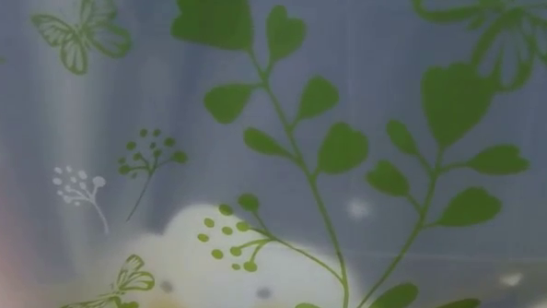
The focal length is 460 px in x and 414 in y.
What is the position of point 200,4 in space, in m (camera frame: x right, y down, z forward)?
(-0.058, -0.138, 0.439)

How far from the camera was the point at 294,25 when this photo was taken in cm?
43.2

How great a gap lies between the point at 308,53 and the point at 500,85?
17.3 centimetres

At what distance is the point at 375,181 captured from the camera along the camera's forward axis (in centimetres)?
45.8

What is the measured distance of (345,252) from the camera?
0.503 m

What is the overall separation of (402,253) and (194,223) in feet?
0.795

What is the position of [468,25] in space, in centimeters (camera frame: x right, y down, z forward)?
(16.1, -11.8, 38.3)

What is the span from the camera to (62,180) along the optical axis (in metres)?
0.504

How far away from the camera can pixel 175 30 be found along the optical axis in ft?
1.460

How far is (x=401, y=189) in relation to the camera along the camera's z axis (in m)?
0.454

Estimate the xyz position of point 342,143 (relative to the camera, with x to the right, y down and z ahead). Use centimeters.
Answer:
(6.7, -1.1, 45.5)

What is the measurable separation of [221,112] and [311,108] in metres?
0.093

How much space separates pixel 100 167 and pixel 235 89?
157 millimetres

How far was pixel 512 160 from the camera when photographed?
41.4 cm

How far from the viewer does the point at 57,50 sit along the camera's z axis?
455mm

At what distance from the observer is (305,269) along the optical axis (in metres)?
0.535

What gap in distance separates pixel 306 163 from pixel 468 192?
166 mm
